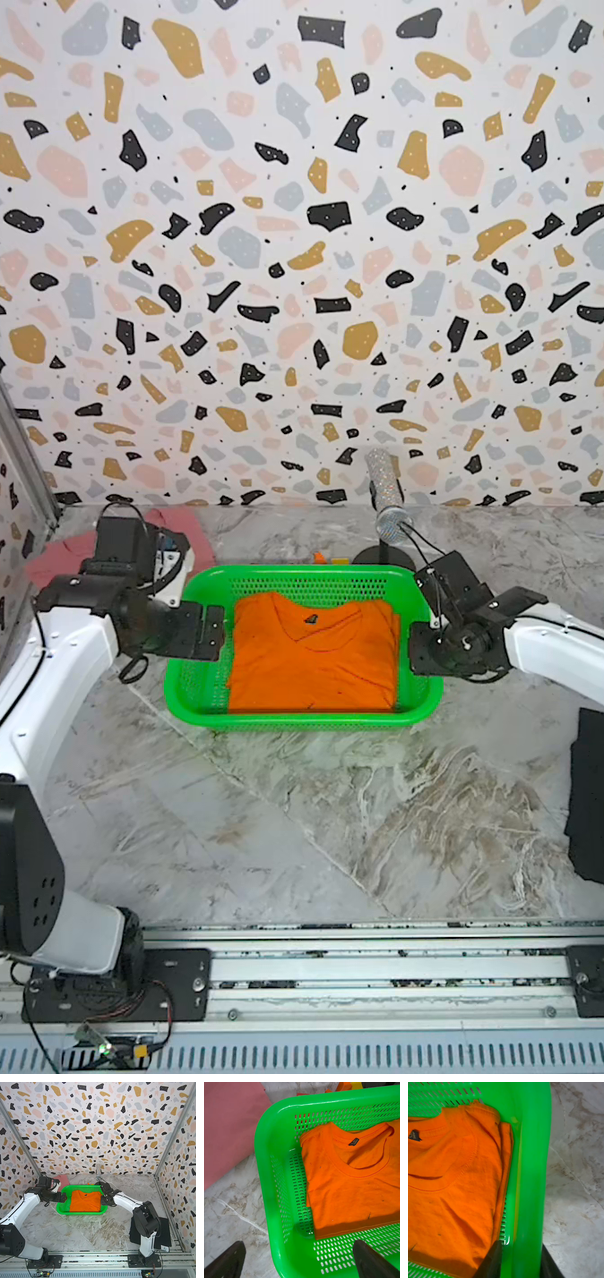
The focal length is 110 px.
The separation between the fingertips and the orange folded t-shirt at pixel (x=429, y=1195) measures 14 centimetres.
